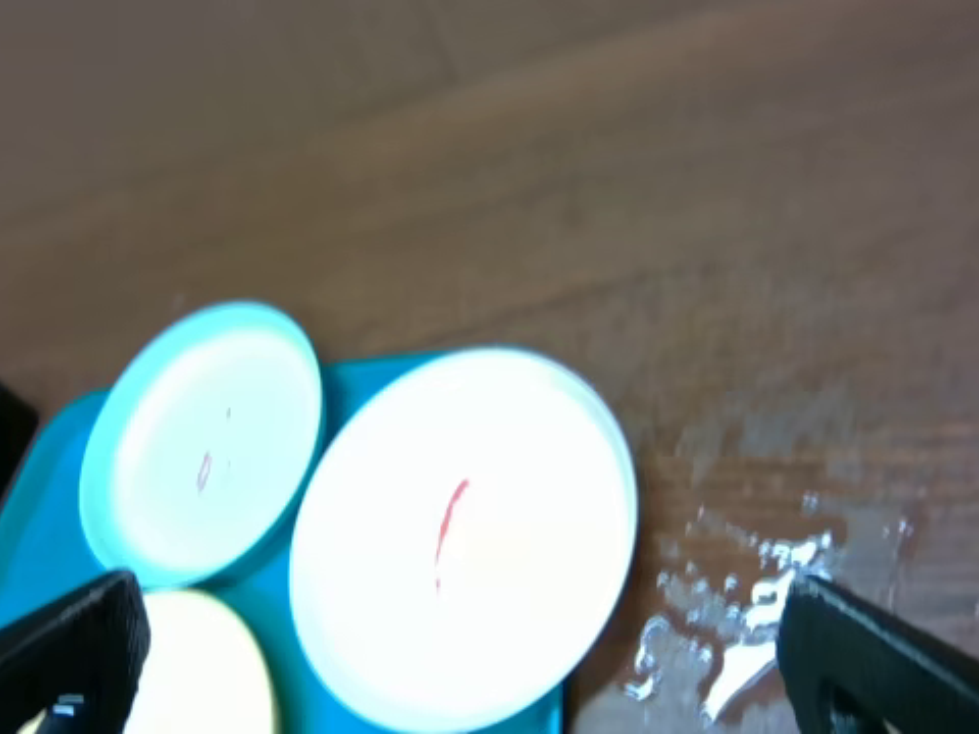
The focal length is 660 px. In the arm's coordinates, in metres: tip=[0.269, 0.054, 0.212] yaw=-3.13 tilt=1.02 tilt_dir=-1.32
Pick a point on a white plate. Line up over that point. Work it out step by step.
White plate: pixel (466, 535)
Where the gripper would land: (651, 712)
Offset right in the image ~ -0.078 m
Offset up in the image ~ 0.079 m
Image right, in the arm's axes = (cos(yaw), sin(yaw)) = (cos(-3.13), sin(-3.13)) = (-1.000, -0.012)
Image up, in the arm's axes = (-sin(yaw), cos(yaw)) = (0.012, -1.000)
Move = offset right * image right + offset up * image up = -0.078 * (-1.000, -0.012) + 0.079 * (0.012, -1.000) = (0.079, -0.078) m
Goal = tip + move = (0.269, 0.054) + (0.079, -0.078) = (0.348, -0.024) m
Distance to move = sqrt(0.079**2 + (-0.078)**2) = 0.111 m
Lined up before moving (within 0.02 m)? 0.111 >= 0.02, so no
